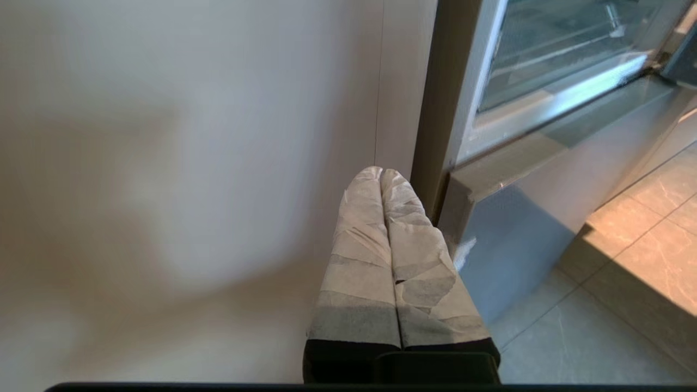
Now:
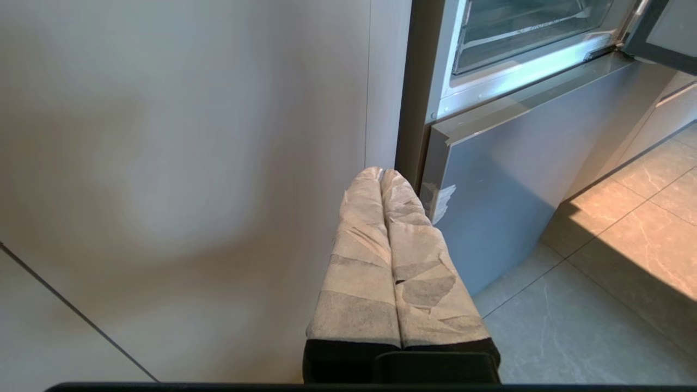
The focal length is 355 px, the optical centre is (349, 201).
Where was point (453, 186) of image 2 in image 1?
[473, 239]
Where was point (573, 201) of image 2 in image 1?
[586, 220]
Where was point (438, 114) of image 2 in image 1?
[457, 159]
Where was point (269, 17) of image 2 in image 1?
[249, 66]
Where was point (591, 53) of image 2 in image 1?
[626, 77]
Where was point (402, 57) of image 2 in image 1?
[419, 98]
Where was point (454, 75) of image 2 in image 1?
[478, 113]
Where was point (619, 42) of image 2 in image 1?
[656, 63]
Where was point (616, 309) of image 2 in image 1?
[637, 343]
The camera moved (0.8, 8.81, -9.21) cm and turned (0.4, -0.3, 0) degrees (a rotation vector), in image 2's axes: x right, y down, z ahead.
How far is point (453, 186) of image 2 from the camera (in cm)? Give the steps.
Same point in image 1: (473, 239)
Lens distortion: small
Corrected for the turn = (473, 239) rotated by (-0.4, 0.3, 0) degrees = (475, 242)
Shift in y = 242 − 186 = 56 px
Pixels from centre = 242 − 201 = 41 px
Depth = (focal length × move down − pixels from centre × move ahead) ÷ shift = (355 × 8.81 − 41 × (-9.21)) ÷ 56 = (3127.55 − (-377.61)) ÷ 56 = 3505.16 ÷ 56 = 62.6 cm
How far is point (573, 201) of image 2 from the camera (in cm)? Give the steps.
Same point in image 1: (586, 220)
Lens distortion: small
Corrected for the turn = (586, 220) rotated by (-0.4, 0.3, 0) degrees = (589, 223)
Shift in y = 223 − 201 = 22 px
Pixels from centre = 223 − 201 = 22 px
Depth = (focal length × move down − pixels from centre × move ahead) ÷ shift = (355 × 8.81 − 22 × (-9.21)) ÷ 22 = (3127.55 − (-202.62)) ÷ 22 = 3330.17 ÷ 22 = 151.4 cm
